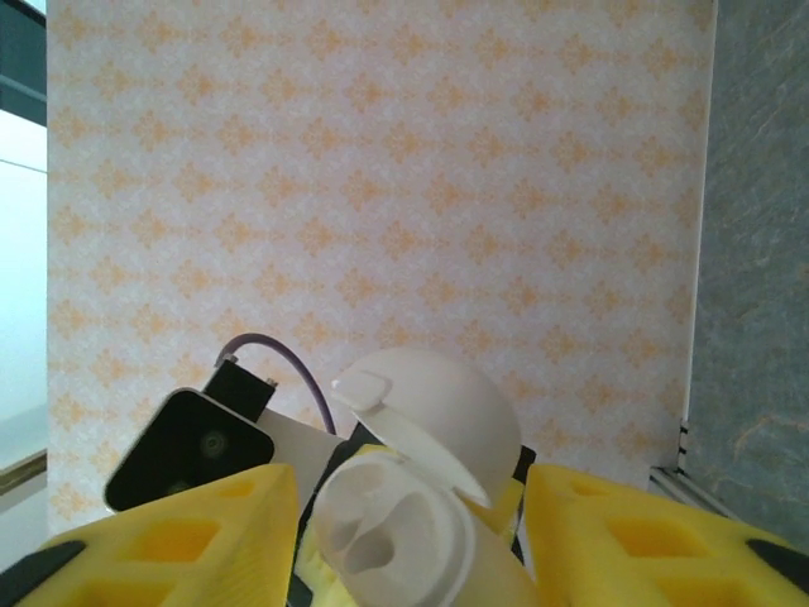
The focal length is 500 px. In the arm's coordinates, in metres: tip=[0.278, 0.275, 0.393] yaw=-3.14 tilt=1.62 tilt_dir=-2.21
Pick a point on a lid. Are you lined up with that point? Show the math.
Lid: at (431, 407)
Spot straight below the gripper: (411, 485)
Error right in the picture: about 0.015 m
Error up in the picture: about -0.011 m (measured parallel to the ground, though from here the point appears above the landing spot)
Picture right, in the arm's axes = (cos(yaw), sin(yaw)) = (cos(-3.14), sin(-3.14)) = (-1.000, -0.002)
Picture up, in the arm's axes = (-sin(yaw), cos(yaw)) = (0.002, -1.000)
Move = error right * picture right + error up * picture up = 0.015 * (-1.000, -0.002) + (-0.011) * (0.002, -1.000) = (-0.015, 0.011) m
Goal = tip + move = (0.278, 0.275) + (-0.015, 0.011) = (0.263, 0.286) m
Distance to move = sqrt((-0.015)^2 + 0.011^2) = 0.019 m
Lined up (within 0.02 m)? 0.019 < 0.02, so yes
